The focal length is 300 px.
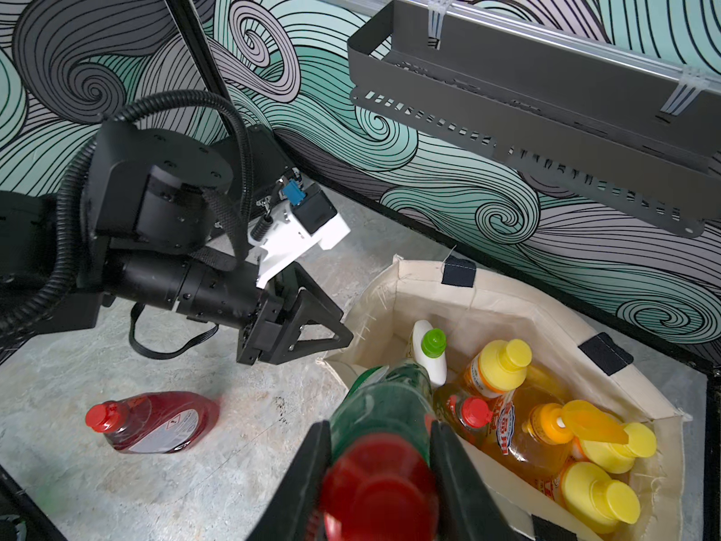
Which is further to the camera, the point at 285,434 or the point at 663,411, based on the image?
the point at 285,434

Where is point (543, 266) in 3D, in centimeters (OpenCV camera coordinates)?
(37.8, -0.8, 60.4)

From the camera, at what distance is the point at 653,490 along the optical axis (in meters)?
0.253

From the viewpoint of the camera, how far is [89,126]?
0.610 meters

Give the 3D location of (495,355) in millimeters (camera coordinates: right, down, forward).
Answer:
(156, 90, 341)

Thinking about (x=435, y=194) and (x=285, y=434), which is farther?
(x=435, y=194)

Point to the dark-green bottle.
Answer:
(382, 398)

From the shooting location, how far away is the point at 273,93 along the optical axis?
69.1cm

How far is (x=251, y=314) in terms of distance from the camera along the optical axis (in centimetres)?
26.5

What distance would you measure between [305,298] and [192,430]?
35.6 cm

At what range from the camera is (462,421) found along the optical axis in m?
0.337

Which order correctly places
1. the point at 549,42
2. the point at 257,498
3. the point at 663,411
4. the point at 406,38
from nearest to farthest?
the point at 663,411
the point at 549,42
the point at 406,38
the point at 257,498

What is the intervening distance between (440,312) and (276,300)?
23.6 cm

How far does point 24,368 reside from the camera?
58.0 cm

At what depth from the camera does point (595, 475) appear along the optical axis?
0.919 feet

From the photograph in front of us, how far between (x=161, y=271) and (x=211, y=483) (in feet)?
1.318

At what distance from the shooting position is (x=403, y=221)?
2.350 feet

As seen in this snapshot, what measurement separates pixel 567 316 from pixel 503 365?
0.281ft
